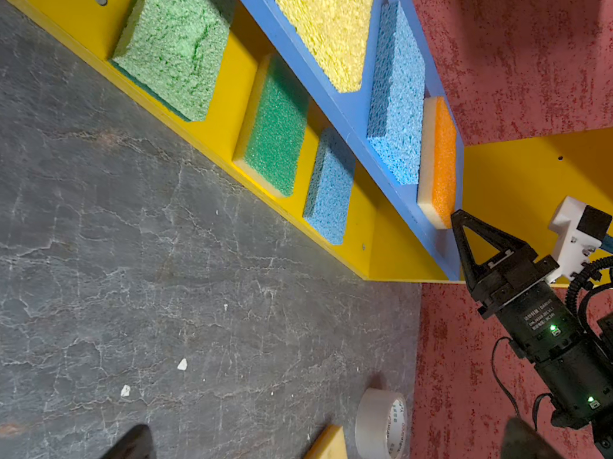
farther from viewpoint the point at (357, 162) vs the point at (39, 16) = The point at (357, 162).
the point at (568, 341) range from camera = 34 cm.
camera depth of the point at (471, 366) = 81 cm.
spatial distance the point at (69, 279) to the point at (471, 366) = 78 cm.
